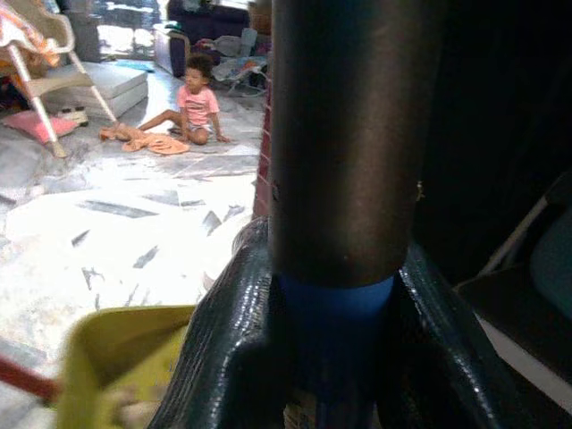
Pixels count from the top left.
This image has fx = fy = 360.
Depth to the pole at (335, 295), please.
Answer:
5.9 centimetres
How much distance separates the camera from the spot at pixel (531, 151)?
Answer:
85.2 centimetres
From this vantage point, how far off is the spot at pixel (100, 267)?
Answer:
126.9 centimetres
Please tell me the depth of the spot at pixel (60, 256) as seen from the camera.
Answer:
128.4 centimetres
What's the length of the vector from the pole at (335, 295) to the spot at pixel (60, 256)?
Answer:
148.3 centimetres
